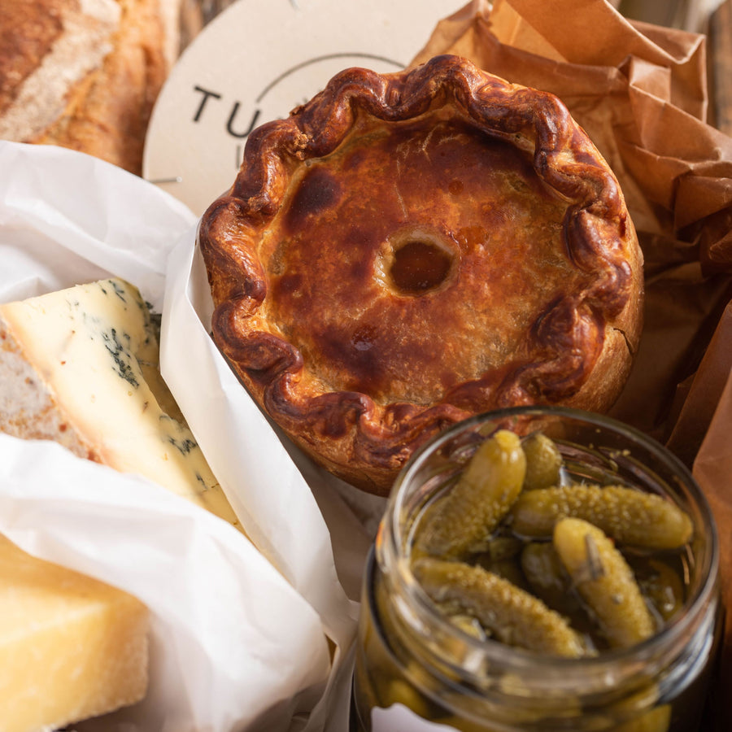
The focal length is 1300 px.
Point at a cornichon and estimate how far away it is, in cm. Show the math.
Pixel: (604, 515)
Edge pixels: (515, 503), (690, 523)
Span in pixels = √((690 − 515)² + (523 − 503)²) = 176 px
Real span ≈ 3.7 cm
Distance = focal length × real span ÷ span in pixels = 1300 × 3.7 ÷ 176 = 27.3 cm
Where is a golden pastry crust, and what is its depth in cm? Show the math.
Pixel: (420, 264)
Edge pixels: (215, 310), (628, 219)
Span in pixels = √((628 − 215)² + (310 − 219)²) = 423 px
Real span ≈ 11.3 cm
Distance = focal length × real span ÷ span in pixels = 1300 × 11.3 ÷ 423 = 34.7 cm
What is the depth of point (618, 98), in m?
0.409
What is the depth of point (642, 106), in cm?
39.8
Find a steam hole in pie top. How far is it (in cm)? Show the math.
Pixel: (420, 266)
Edge pixels: (391, 279), (450, 253)
Span in pixels = √((450 − 391)² + (279 − 253)²) = 64 px
Real span ≈ 1.7 cm
Distance = focal length × real span ÷ span in pixels = 1300 × 1.7 ÷ 64 = 34.5 cm
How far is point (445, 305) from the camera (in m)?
0.339
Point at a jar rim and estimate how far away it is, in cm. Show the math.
Pixel: (532, 657)
Edge pixels: (388, 508), (710, 599)
Span in pixels = √((710 − 388)² + (599 − 508)²) = 335 px
Real span ≈ 6.6 cm
Distance = focal length × real span ÷ span in pixels = 1300 × 6.6 ÷ 335 = 25.6 cm
